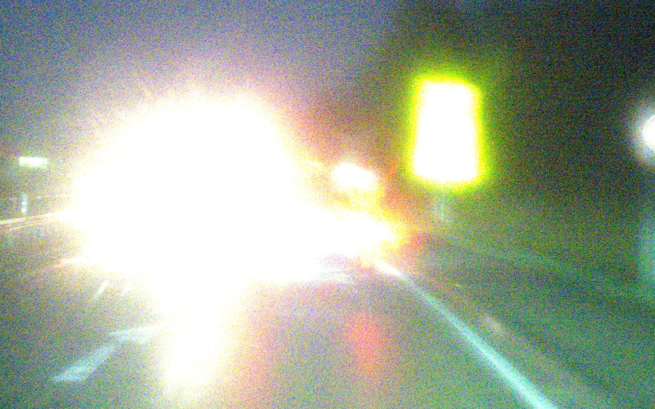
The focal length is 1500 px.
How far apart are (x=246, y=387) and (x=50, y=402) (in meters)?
1.53

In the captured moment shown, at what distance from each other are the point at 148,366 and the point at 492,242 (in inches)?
1761

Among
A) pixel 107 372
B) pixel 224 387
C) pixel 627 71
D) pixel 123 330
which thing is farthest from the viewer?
pixel 627 71

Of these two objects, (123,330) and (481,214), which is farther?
(481,214)

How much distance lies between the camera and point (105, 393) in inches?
436

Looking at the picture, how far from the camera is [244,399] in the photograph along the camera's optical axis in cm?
1094

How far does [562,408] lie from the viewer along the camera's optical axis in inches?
406

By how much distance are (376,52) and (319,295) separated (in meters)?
37.7

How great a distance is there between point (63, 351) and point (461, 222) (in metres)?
42.9

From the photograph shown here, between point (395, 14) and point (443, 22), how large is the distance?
5.90 feet

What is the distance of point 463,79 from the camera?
2215 inches

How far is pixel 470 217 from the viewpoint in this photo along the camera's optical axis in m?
56.3

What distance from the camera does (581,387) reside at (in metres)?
11.1

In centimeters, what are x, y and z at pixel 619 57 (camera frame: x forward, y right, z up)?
(2234, 435, 218)

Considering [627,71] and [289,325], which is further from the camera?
[627,71]

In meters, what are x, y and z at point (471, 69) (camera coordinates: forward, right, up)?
(56.27, 5.39, 5.02)

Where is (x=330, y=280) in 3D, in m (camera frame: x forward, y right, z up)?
(19.23, 0.03, -0.97)

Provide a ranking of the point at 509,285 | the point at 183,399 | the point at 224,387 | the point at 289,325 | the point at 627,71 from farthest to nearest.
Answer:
the point at 509,285
the point at 627,71
the point at 289,325
the point at 224,387
the point at 183,399

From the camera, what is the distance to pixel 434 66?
56.3 m

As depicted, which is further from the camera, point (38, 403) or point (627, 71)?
point (627, 71)

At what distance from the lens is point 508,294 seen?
56053 millimetres

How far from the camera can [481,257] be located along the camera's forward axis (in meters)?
56.3

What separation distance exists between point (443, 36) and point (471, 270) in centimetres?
878
